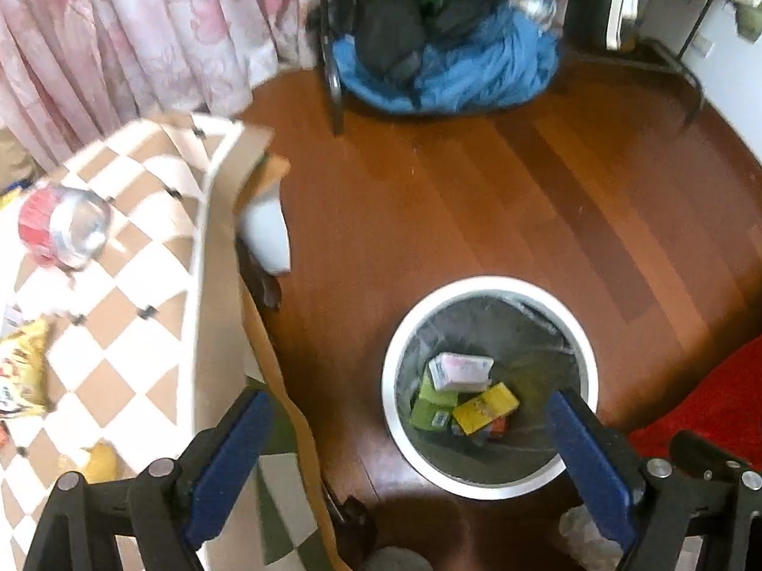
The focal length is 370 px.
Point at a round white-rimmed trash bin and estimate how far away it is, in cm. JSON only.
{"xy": [398, 408], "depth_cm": 36.9}
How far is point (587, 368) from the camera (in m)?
0.383
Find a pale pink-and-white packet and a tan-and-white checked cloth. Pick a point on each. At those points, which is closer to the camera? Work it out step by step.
Pale pink-and-white packet: pixel (461, 370), depth ≈ 52.6 cm
Tan-and-white checked cloth: pixel (119, 330), depth ≈ 21.3 cm
Comparison: 21.3 < 52.6
Closer to the camera: tan-and-white checked cloth
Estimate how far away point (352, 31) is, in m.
0.748
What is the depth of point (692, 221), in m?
0.830
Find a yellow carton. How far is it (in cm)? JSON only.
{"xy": [486, 408], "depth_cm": 55.4}
